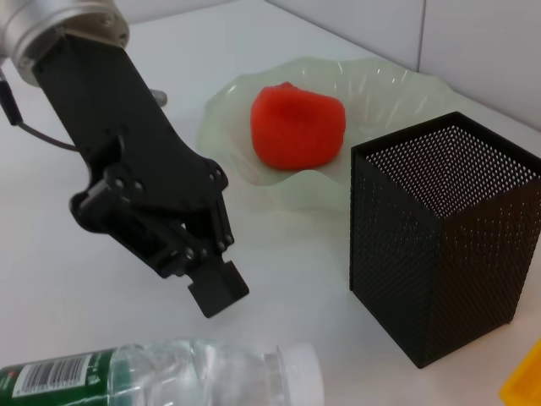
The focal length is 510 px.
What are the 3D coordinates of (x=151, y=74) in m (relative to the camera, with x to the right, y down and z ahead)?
(-0.158, -0.164, 0.651)

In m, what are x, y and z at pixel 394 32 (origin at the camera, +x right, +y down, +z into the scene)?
(0.140, -0.204, 0.614)

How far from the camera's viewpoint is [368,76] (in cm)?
50.4

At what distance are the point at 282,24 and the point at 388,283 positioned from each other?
0.578 m

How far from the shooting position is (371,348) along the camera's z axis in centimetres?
30.3

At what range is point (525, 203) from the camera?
9.62 inches

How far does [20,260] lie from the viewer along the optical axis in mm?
386

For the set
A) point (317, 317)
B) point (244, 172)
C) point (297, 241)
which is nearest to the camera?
point (317, 317)

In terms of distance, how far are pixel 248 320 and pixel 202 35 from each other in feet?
1.771

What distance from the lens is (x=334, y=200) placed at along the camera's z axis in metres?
0.382

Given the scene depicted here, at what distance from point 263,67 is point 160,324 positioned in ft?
1.346

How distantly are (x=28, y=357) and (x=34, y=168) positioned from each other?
0.749ft

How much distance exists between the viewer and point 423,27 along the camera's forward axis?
0.569 meters

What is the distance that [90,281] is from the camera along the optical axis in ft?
1.191

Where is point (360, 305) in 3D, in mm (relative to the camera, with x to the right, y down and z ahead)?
(54, 65, 329)

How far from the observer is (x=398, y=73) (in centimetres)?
48.9

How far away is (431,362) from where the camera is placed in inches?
11.43

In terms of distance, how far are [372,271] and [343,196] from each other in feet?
0.269

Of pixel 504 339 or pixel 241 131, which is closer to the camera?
pixel 504 339

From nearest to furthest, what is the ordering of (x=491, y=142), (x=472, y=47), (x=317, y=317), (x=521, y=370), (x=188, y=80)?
(x=521, y=370) → (x=491, y=142) → (x=317, y=317) → (x=472, y=47) → (x=188, y=80)

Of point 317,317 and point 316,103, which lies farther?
point 316,103

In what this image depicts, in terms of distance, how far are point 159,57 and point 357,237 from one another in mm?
497

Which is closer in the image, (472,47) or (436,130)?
(436,130)
